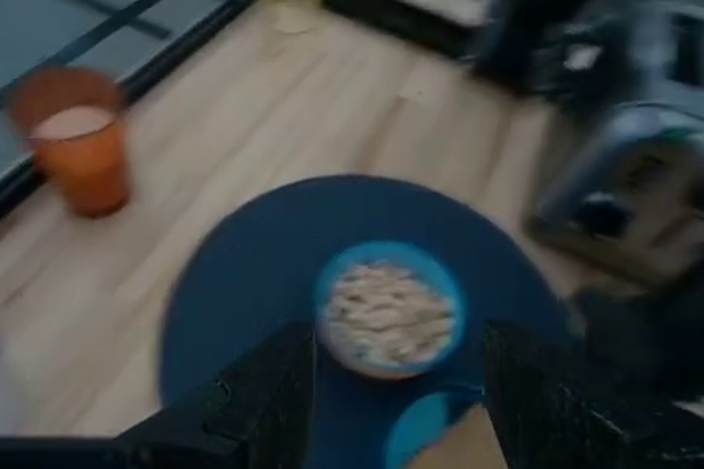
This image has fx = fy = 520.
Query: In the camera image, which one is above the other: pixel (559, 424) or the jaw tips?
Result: the jaw tips
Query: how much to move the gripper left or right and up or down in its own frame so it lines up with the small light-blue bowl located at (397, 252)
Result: 2.5 cm right, 10.2 cm down
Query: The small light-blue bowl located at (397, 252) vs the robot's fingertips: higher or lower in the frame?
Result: higher
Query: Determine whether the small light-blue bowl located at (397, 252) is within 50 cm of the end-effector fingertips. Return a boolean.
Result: true
